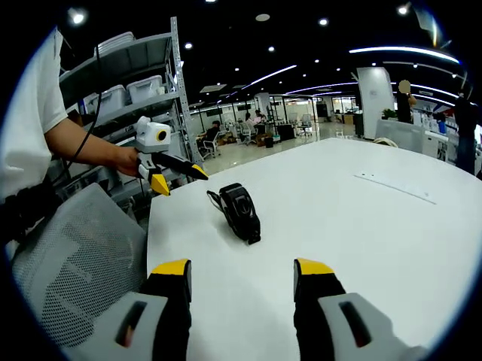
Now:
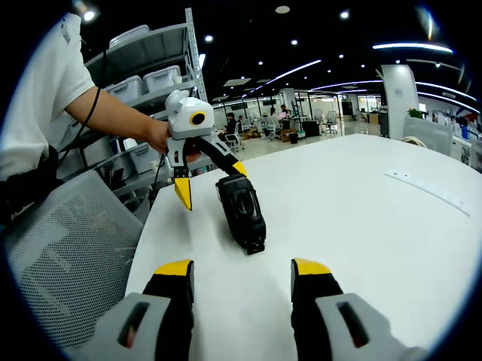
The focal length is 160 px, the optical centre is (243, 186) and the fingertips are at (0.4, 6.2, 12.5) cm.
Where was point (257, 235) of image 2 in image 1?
[254, 229]
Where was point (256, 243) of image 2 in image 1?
[255, 235]
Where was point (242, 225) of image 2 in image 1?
[244, 222]
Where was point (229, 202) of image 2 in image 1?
[232, 206]
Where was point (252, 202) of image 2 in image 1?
[250, 205]
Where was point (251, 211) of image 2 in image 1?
[249, 211]
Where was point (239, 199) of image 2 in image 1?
[240, 203]
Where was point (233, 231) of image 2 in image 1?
[235, 227]
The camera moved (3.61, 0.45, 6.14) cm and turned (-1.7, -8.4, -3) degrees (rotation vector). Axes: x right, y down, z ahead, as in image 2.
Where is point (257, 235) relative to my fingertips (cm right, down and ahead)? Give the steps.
Match in image 1: (254, 229)
Lens distortion: small
Corrected for the turn = (254, 229) rotated by (1.7, 8.4, 3) degrees = (276, 226)
Parallax in x = 276 - 257 = 19 px
Pixels from centre = 276 - 243 = 33 px
Depth = (focal length × move right - pixels from centre × move ahead) / parallax = (160 × 3.61 - 33 × 6.14) / 19 = (577.6 - 202.62) / 19 = 374.98 / 19 = 19.7 cm
Right of the camera ≈ 1.8 cm
Down from the camera ≈ 6.3 cm
Offset = (right, down, depth) - fingertips = (1.8, 6.3, 19.7) - (0.4, 6.2, 12.5) = (1.4, 0.1, 7.2) cm
Would the fingertips close on that exact spot? no
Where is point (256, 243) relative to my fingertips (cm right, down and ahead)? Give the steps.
Match in image 1: (255, 235)
Lens distortion: small
Corrected for the turn = (255, 235) rotated by (1.7, 8.4, 3) degrees = (276, 232)
Parallax in x = 276 - 256 = 20 px
Pixels from centre = 276 - 243 = 33 px
Depth = (focal length × move right - pixels from centre × move ahead) / parallax = (160 × 3.61 - 33 × 6.14) / 20 = (577.6 - 202.62) / 20 = 374.98 / 20 = 18.7 cm
Right of the camera ≈ 1.7 cm
Down from the camera ≈ 7.1 cm
Offset = (right, down, depth) - fingertips = (1.7, 7.1, 18.7) - (0.4, 6.2, 12.5) = (1.3, 0.9, 6.2) cm
Would the fingertips close on that exact spot? no
